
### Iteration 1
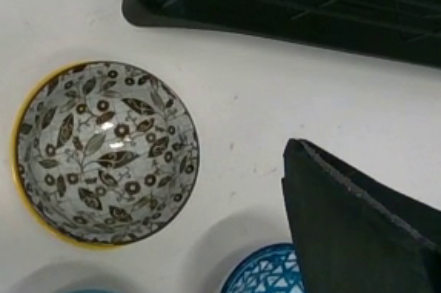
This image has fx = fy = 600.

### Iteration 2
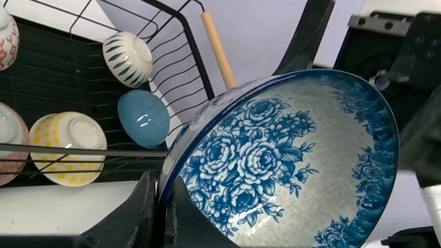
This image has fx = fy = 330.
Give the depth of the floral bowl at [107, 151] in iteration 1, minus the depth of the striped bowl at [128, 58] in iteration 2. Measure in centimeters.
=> -18.0 centimetres
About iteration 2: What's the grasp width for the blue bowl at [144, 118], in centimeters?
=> 11.2 centimetres
